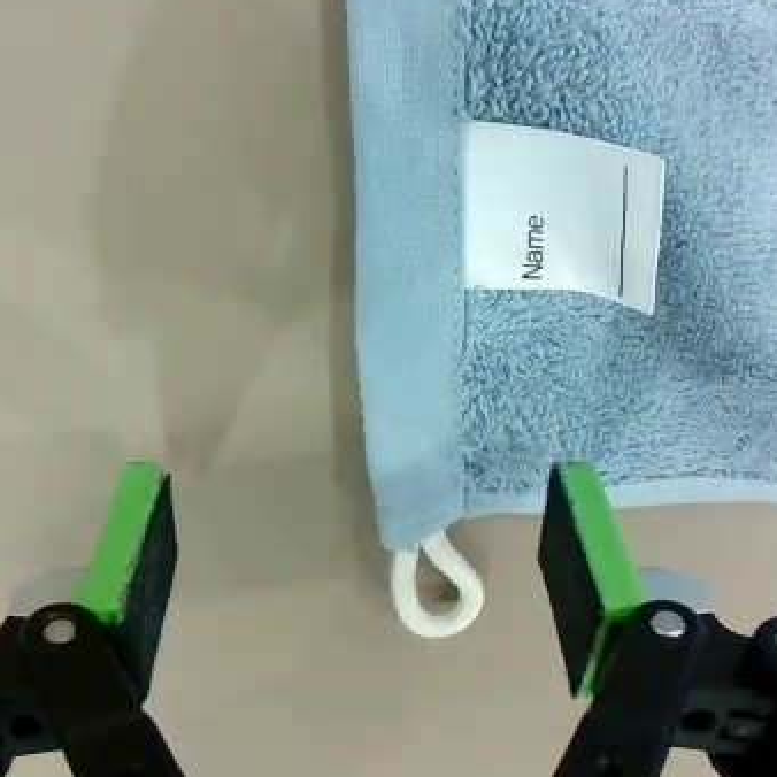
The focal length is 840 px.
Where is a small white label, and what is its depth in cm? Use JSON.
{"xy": [562, 208], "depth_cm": 13.9}
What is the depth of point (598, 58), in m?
0.129
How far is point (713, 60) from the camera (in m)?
0.130
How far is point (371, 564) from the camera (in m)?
0.172
